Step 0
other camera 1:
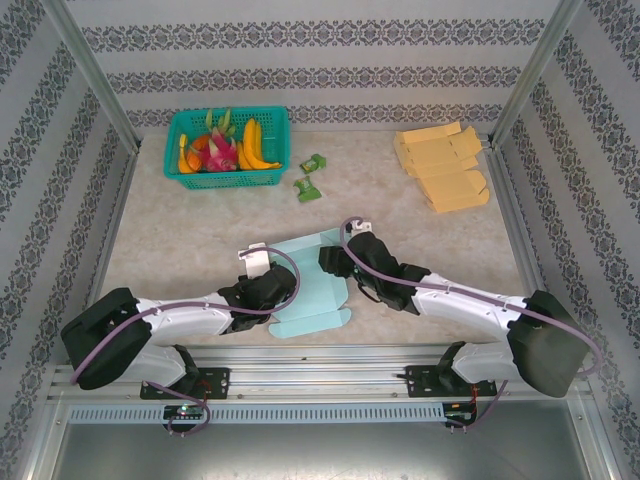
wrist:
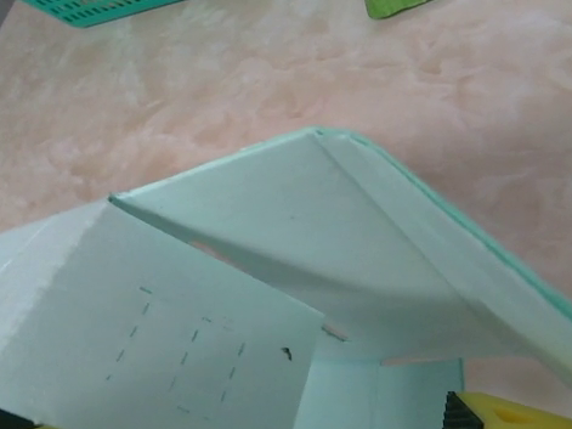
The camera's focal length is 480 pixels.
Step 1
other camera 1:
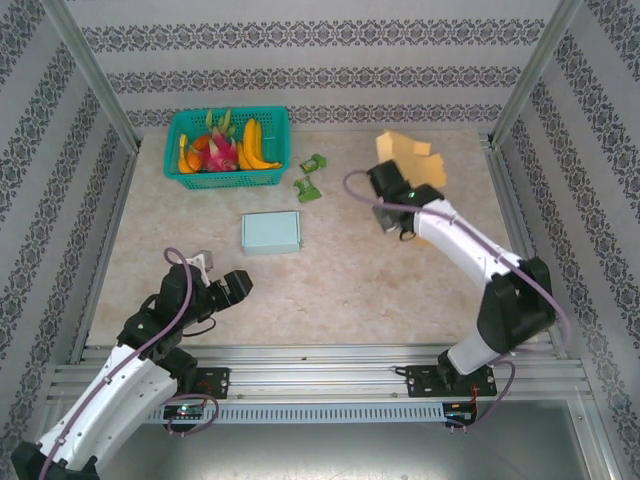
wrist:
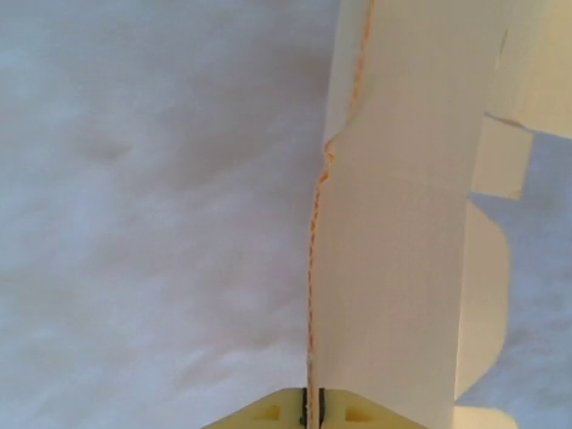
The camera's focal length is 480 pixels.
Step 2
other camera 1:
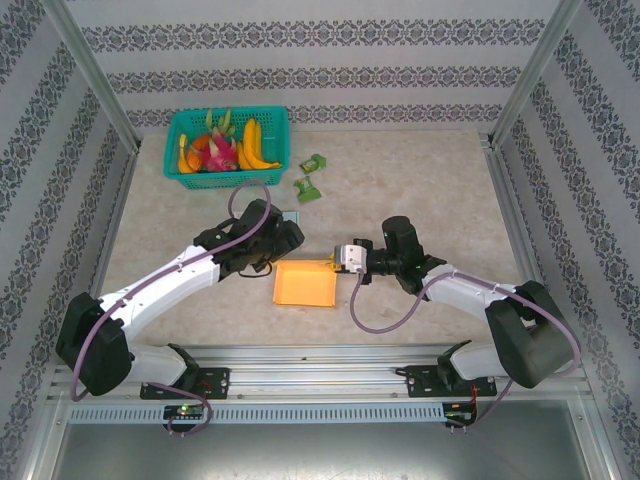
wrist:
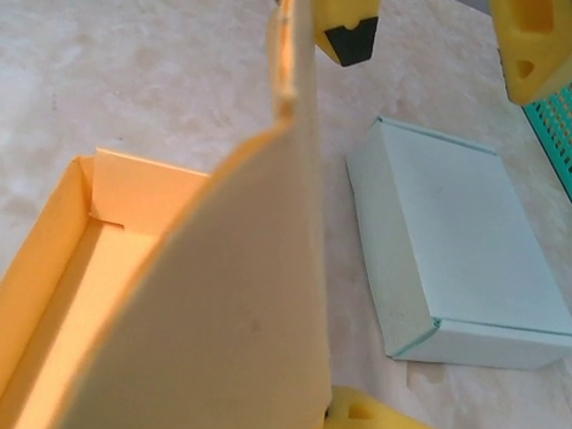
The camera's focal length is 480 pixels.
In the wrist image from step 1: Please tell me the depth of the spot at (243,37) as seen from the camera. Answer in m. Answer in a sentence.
The distance between the lens and the spot at (243,37) is 0.259 m.

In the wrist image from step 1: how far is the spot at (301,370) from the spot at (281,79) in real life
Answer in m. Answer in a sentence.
As the crow flies, the spot at (281,79) to the spot at (301,370) is 0.157 m.

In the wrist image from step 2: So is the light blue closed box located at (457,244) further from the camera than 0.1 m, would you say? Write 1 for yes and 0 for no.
1

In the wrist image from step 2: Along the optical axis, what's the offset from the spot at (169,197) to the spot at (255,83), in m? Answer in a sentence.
With the spot at (169,197) set to zero depth, the spot at (255,83) sits at 0.136 m.

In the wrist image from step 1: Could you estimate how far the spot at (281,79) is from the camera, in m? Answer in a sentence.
The distance between the lens and the spot at (281,79) is 0.264 m.

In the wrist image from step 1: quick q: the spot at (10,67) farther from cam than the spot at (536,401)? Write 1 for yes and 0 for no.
0

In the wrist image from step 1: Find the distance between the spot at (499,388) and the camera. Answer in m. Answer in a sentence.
The picture puts the spot at (499,388) at a depth of 0.296 m.

